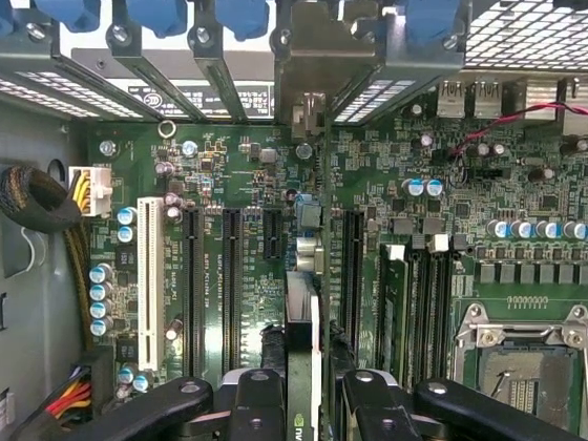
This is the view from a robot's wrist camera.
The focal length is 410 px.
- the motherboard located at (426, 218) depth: 215 millimeters
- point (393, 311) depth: 209 millimeters
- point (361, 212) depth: 212 millimeters
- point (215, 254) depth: 213 millimeters
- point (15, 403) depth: 164 millimeters
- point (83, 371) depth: 191 millimeters
